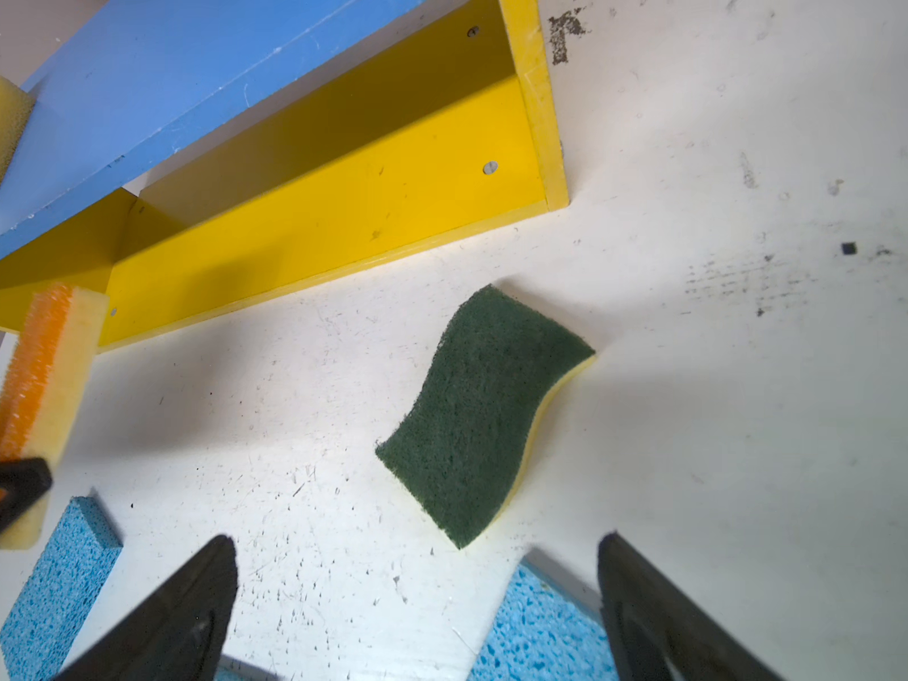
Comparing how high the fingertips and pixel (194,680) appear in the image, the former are higher.
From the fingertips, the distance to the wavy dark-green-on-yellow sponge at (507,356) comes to 118 mm.
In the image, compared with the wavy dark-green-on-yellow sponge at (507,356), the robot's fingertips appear lower.
